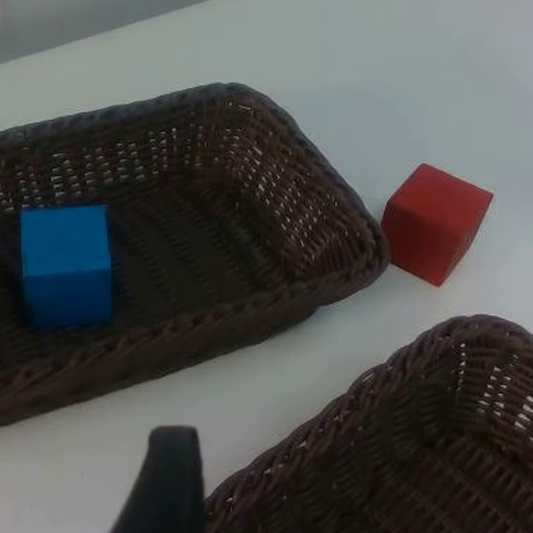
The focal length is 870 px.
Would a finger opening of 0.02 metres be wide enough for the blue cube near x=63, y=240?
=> no
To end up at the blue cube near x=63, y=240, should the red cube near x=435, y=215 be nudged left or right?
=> left
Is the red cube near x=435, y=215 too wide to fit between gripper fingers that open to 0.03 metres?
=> yes
